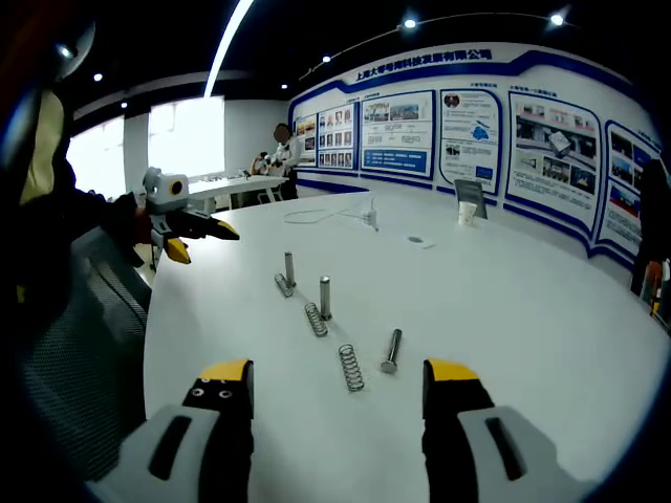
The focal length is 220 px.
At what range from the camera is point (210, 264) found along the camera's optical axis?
0.401m

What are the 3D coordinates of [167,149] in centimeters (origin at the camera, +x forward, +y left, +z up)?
(289.9, 331.9, 211.9)

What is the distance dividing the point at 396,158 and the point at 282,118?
3.256m

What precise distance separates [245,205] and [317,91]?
2.532 metres

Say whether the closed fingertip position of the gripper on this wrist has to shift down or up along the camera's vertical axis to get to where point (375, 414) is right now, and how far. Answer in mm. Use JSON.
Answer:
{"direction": "down", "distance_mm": 72}

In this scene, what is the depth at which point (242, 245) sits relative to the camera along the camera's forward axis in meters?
0.494

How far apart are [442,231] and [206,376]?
68.7cm

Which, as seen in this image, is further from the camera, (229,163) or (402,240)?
(229,163)

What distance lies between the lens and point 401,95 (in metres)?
2.002

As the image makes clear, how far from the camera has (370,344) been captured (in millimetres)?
234

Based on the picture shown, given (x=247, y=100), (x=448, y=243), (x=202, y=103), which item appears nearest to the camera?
(x=448, y=243)

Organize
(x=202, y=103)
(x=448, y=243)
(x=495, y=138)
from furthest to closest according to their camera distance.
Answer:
(x=202, y=103), (x=495, y=138), (x=448, y=243)

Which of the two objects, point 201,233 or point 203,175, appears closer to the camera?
point 201,233

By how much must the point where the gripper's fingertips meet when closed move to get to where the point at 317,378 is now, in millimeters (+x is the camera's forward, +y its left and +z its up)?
(65, 25, -54)

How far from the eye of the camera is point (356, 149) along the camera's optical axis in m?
2.867

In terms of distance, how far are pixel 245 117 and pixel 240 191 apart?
2957mm

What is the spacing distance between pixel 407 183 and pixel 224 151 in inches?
143.21

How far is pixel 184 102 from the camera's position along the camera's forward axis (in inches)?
105.88

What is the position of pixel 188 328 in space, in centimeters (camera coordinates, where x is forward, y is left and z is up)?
(23.4, 20.1, -9.2)

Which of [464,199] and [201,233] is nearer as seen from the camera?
[201,233]

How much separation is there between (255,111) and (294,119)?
89.2 cm

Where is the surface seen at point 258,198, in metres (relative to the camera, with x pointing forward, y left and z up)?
(2.423, 0.954, 0.714)

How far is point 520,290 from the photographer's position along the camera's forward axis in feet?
1.051

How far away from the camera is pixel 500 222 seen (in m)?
1.630

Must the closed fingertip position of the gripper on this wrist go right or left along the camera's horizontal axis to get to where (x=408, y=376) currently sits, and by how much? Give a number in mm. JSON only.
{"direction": "right", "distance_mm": 65}

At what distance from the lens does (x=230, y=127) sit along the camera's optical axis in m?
3.549

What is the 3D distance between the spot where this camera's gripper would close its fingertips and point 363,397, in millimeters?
80
